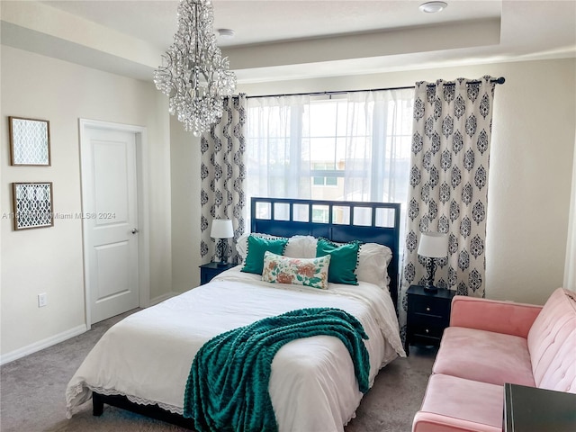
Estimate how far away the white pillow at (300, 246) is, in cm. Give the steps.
Opposite edges: (285, 247), (316, 247)
True span: about 29.0 cm
Apparent span = 316 - 285 = 31 px
Focal length: about 420 px
Distance from the camera = focal length * true span / apparent span = 420 * 29.0 / 31 = 392.9 cm
